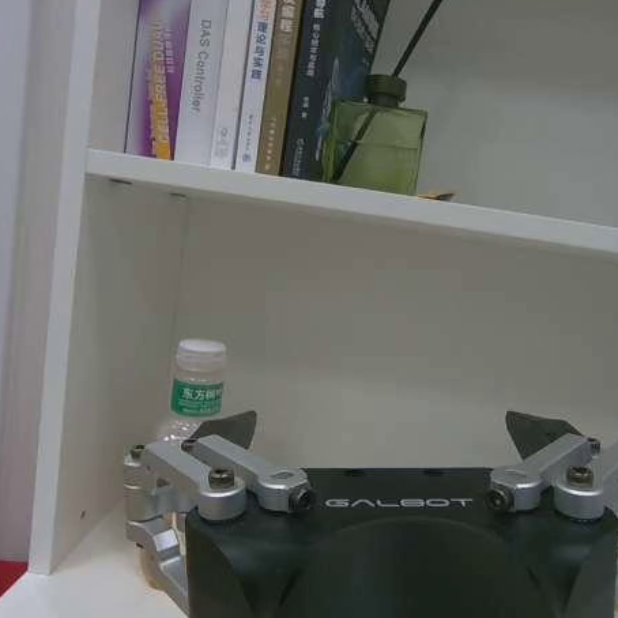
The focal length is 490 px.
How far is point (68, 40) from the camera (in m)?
0.547
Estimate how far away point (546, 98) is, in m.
0.539
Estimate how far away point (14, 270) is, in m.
0.574
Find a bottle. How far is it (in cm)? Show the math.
Position in the image: (199, 360)
Edges: (172, 386), (222, 398)
Size in pixels = sqrt((222 - 172)^2 + (398 - 386)^2) = 51 px
Actual size: about 4.0 cm
Depth = focal length * actual size / size in pixels = 490 * 4.0 / 51 = 38.4 cm
